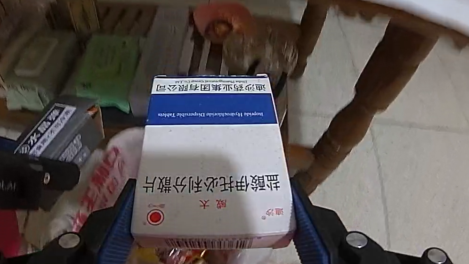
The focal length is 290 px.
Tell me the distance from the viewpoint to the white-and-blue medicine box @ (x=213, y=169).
0.114 meters
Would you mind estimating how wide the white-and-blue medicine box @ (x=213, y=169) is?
0.060 meters
